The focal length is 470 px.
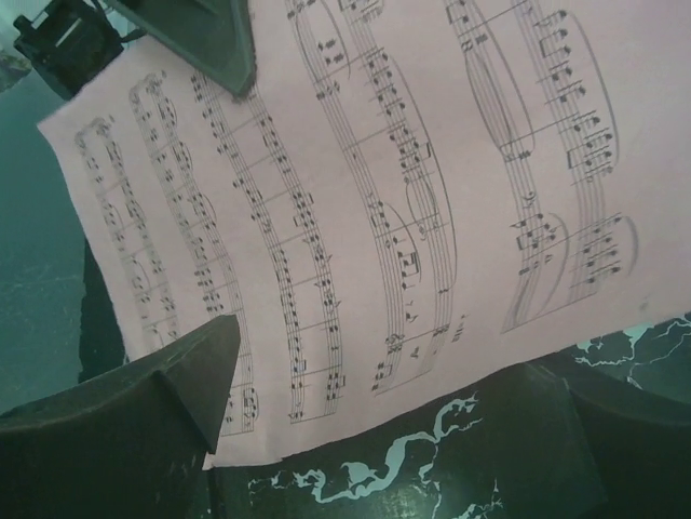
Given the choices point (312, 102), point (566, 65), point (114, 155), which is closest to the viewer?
point (566, 65)

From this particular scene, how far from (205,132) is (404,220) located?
0.100 metres

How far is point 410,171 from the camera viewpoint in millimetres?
191

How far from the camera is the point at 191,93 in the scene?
0.215 meters

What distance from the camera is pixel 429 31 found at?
0.175 meters

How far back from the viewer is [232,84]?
19.4 cm

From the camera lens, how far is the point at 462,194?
18.9 cm

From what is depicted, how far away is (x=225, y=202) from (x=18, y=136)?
623 mm

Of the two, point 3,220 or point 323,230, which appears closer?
point 323,230

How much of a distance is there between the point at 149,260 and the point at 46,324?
0.303m

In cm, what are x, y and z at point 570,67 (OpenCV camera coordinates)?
(8.2, -7.0, 16.8)

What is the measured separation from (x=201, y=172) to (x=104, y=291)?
0.300 m

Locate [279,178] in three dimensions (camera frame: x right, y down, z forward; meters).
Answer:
(-0.029, -0.036, 0.210)

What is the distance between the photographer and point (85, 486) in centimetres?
7.4

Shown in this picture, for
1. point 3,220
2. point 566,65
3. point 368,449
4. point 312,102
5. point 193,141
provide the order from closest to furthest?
point 566,65 → point 312,102 → point 193,141 → point 368,449 → point 3,220

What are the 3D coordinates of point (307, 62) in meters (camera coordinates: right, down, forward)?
(-0.015, -0.080, 0.190)

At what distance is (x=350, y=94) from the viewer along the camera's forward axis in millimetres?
189

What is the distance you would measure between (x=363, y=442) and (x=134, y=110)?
239 mm

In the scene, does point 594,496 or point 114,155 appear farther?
point 114,155

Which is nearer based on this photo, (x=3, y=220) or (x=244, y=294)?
(x=244, y=294)

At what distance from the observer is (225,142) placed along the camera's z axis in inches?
8.43

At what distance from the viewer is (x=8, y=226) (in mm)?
578

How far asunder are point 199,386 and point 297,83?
0.428 feet
